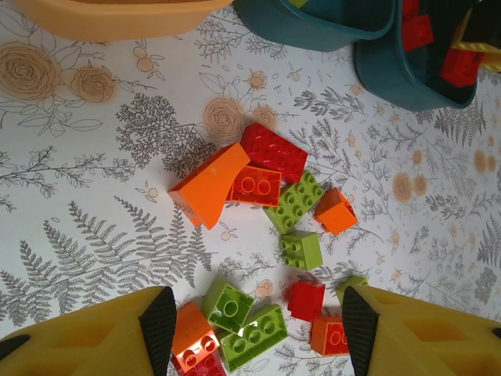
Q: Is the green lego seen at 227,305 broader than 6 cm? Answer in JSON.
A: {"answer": false}
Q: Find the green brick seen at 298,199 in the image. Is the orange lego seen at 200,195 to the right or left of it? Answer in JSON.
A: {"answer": "left"}
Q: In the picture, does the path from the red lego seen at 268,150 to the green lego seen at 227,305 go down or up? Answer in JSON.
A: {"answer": "down"}
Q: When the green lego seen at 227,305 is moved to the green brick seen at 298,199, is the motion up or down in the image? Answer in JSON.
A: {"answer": "up"}
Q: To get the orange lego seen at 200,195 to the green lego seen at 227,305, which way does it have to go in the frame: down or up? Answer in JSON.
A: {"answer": "down"}
